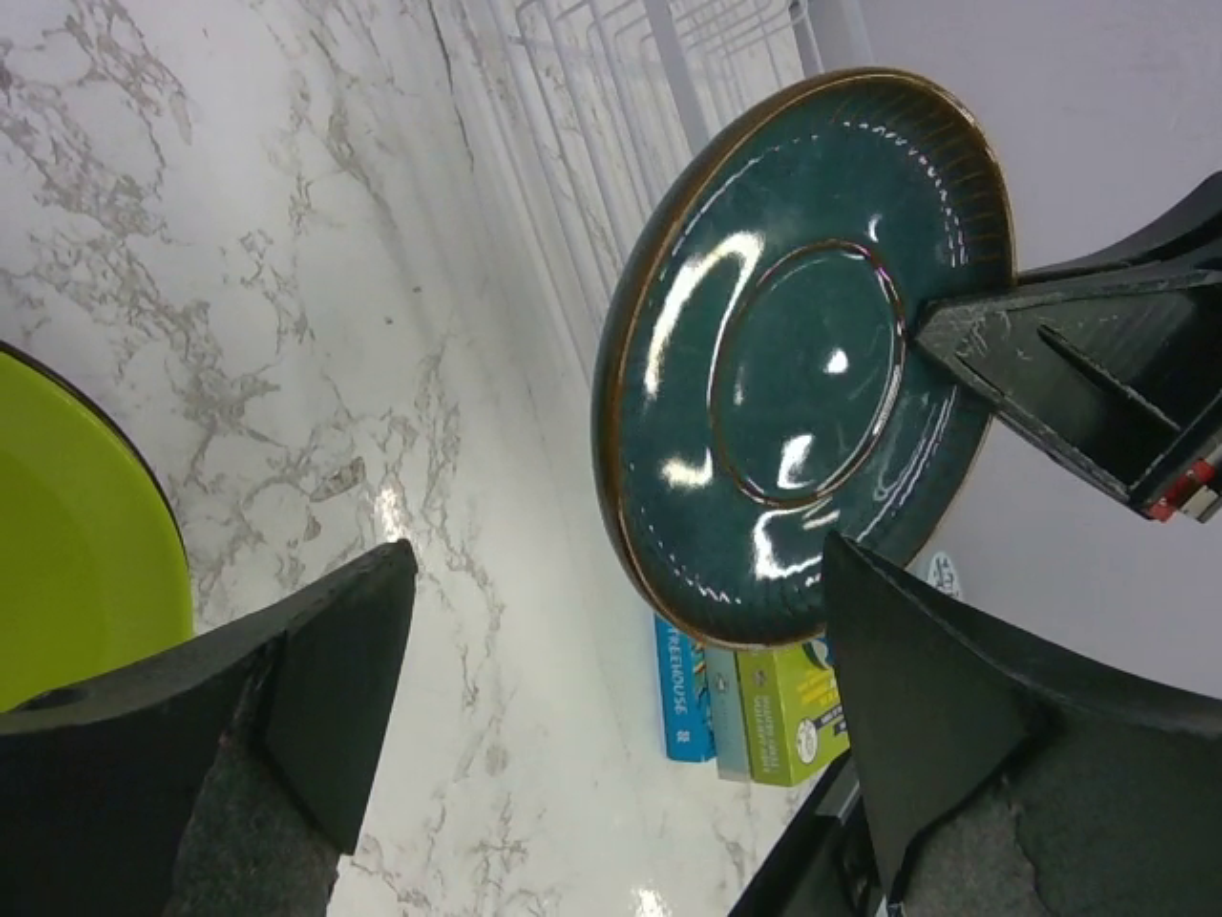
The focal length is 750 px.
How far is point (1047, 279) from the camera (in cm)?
21.1
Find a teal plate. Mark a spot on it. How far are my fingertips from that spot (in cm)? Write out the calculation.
Where the fingertips would meet: at (613, 555), depth: about 14.9 cm
Teal plate: at (770, 419), depth: about 18.6 cm
Forward = object depth - fingertip depth = 18.6 - 14.9 = 3.7 cm
Right of the fingertips: about 3.9 cm
Down from the fingertips: about -2.9 cm
Total distance = sqrt(forward^2 + right^2 + down^2) = sqrt(3.7^2 + 3.9^2 + (-2.9)^2) = 6.1 cm
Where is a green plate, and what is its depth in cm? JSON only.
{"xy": [96, 581], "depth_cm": 19.7}
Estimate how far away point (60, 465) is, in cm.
19.1
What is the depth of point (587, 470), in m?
0.39
